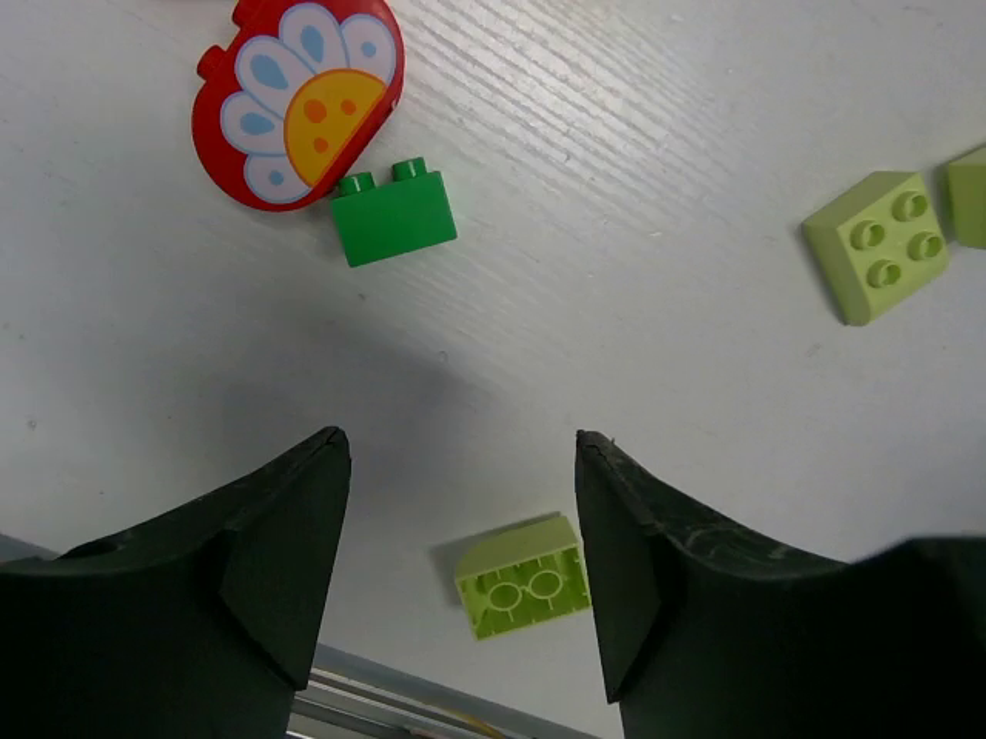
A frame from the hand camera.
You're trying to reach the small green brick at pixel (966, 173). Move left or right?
right
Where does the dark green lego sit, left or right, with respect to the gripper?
left
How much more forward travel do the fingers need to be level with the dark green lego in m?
0.079 m
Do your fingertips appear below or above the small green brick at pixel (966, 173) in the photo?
below
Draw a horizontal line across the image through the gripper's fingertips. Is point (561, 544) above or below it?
below
